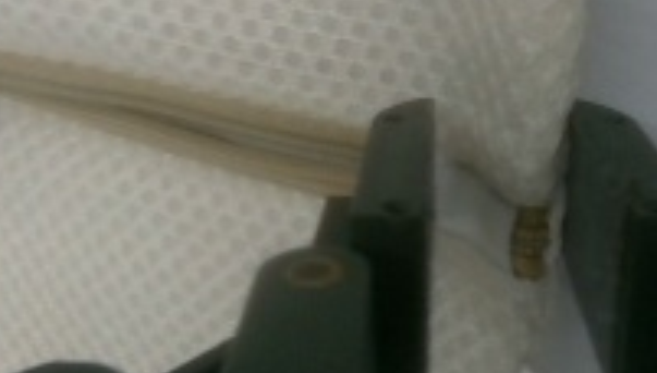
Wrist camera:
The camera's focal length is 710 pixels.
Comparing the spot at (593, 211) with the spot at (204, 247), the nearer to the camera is the spot at (593, 211).
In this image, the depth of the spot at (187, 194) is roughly 4.6 inches.
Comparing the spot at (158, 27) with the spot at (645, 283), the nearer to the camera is the spot at (645, 283).
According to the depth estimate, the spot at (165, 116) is 4.4 inches from the camera.
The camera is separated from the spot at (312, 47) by 3.9 inches.
